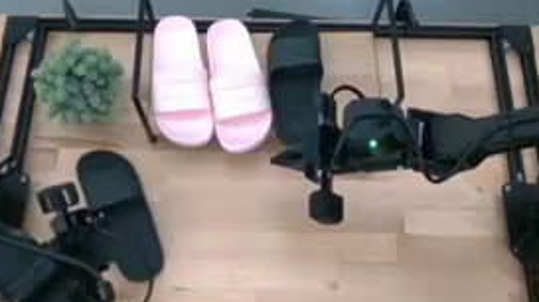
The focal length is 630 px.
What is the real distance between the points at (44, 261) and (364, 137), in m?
0.40
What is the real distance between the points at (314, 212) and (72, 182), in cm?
33.4
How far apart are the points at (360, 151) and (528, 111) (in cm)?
21.8
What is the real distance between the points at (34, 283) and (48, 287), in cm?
1.8
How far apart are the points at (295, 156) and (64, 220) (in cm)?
34.0
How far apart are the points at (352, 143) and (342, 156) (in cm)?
2.6
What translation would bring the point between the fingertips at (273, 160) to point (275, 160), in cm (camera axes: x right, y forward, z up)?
0.3, -1.0, 0.0
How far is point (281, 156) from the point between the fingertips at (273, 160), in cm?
2.0
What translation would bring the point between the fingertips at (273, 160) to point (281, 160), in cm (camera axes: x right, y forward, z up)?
1.1, -1.7, 0.1
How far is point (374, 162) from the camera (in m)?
0.85
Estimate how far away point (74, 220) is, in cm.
86.7
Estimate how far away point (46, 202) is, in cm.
85.7
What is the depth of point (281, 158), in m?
0.94
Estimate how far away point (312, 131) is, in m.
0.84
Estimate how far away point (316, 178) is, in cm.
89.6
